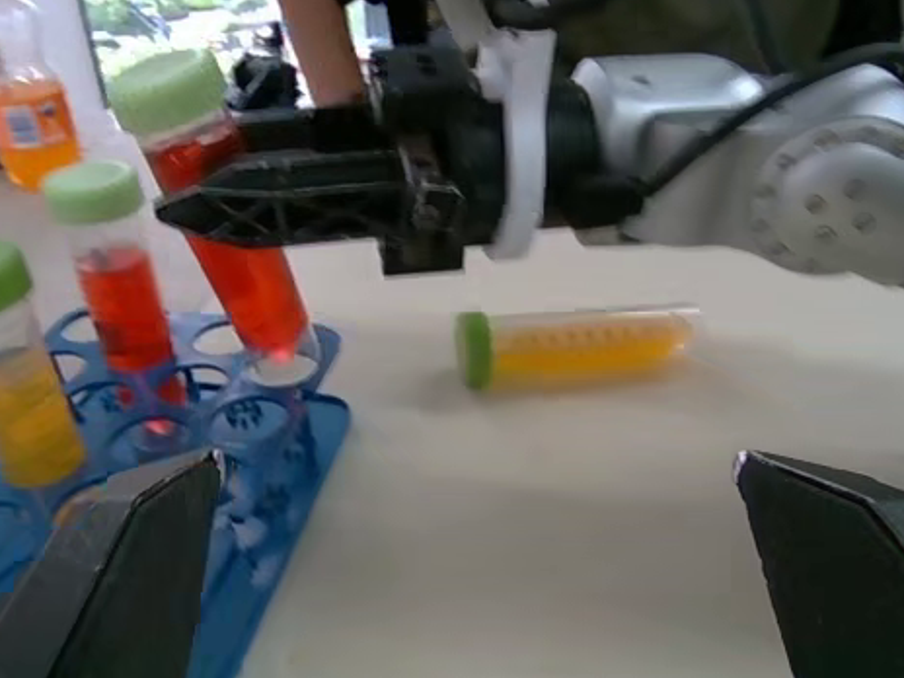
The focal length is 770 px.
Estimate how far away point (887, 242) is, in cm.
23.8
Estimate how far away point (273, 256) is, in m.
0.282
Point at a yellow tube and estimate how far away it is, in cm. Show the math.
Location: (575, 345)
Edge pixels: (459, 353), (685, 348)
Size in the image = √((685 - 459)² + (353 - 348)²) = 226 px
Actual size ≈ 11.3 cm
Depth = focal length · actual size / size in the image = 770 · 11.3 / 226 = 38.5 cm
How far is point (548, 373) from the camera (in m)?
0.381
